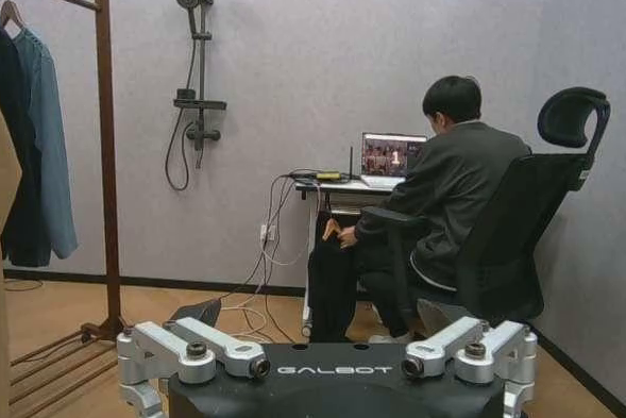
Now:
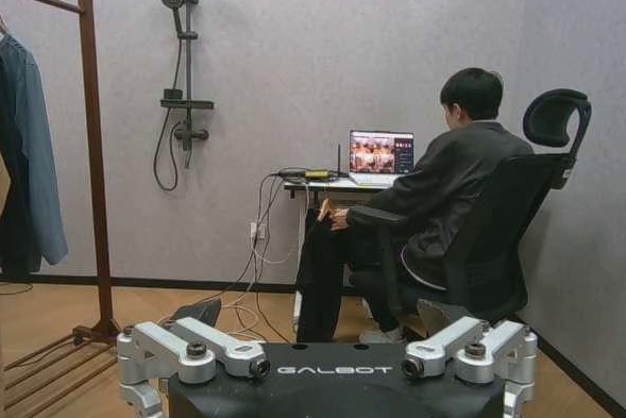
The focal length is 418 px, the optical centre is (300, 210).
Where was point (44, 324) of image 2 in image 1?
[52, 321]
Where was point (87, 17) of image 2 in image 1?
[103, 14]
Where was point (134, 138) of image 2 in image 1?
[146, 138]
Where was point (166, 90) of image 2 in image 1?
[179, 90]
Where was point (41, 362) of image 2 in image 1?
[49, 358]
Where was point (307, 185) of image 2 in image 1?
[319, 186]
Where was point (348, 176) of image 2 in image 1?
[359, 178]
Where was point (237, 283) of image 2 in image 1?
[246, 284]
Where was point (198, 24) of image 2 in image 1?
[212, 25]
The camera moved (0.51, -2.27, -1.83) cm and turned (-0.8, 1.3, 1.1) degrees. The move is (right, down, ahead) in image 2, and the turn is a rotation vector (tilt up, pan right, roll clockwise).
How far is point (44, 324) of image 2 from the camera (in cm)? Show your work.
Same point in image 1: (52, 321)
Lens distortion: small
With the camera's turn undone = (52, 321) rotated by (0.8, -1.3, -1.1) degrees = (42, 321)
Shift in y = 321 - 324 = -3 px, too small to triangulate
Estimated depth ≈ 204.6 cm
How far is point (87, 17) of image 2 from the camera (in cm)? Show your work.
Same point in image 1: (103, 14)
Lens distortion: small
With the camera's turn undone = (103, 14) rotated by (0.8, -1.3, -1.1) degrees = (86, 9)
Shift in y = 9 - 17 = -8 px, too small to triangulate
Estimated depth ≈ 151.7 cm
